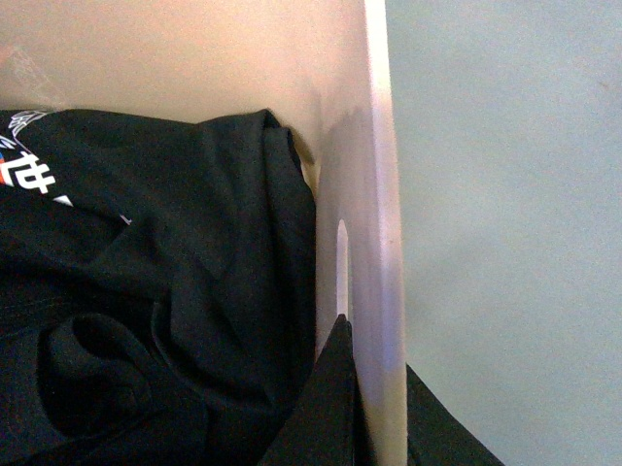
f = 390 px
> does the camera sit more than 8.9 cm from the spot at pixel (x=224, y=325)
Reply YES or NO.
YES
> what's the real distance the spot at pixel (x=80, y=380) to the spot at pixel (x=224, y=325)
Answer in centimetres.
7 cm
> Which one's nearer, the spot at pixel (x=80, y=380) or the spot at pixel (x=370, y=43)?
the spot at pixel (x=370, y=43)
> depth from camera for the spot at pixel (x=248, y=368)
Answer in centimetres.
18 cm
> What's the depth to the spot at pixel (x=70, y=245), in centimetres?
20 cm
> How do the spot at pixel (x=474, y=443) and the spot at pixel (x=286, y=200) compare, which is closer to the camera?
the spot at pixel (x=474, y=443)
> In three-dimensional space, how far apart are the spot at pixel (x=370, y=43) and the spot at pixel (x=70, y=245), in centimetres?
20 cm
